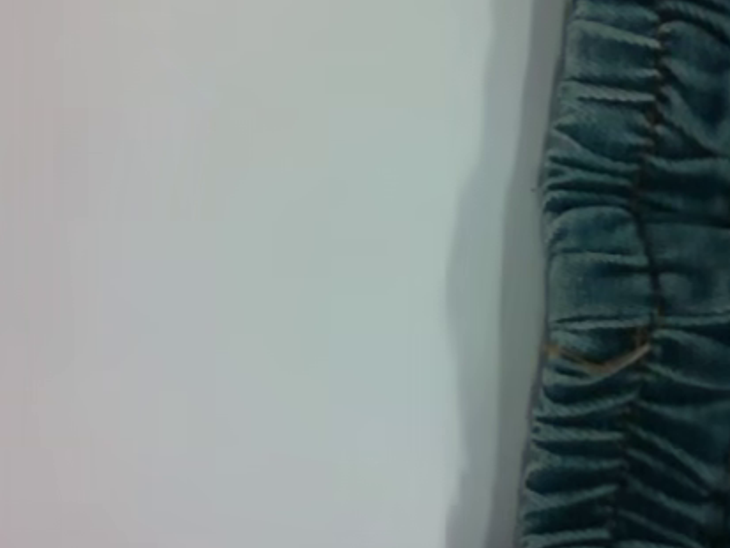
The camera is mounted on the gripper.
From where the picture was taken, the spot at pixel [218, 384] is about 18.2 cm away.
The spot at pixel [349, 92] is at a depth of 19.4 cm.
The Euclidean distance from the spot at pixel [112, 483] to the spot at pixel [584, 198] measures 10.1 cm.
Measured from the camera, the spot at pixel [232, 290] is 18.4 cm away.
Measured from the camera, the spot at pixel [584, 198] is 20.6 cm away.
Of the pair the spot at pixel [112, 483] and the spot at pixel [589, 177], the one farther out is the spot at pixel [589, 177].
The camera sees the spot at pixel [538, 334] at a depth of 20.6 cm.
Straight-line distance, the spot at pixel [589, 177] to the spot at pixel [218, 384]: 8.1 cm.
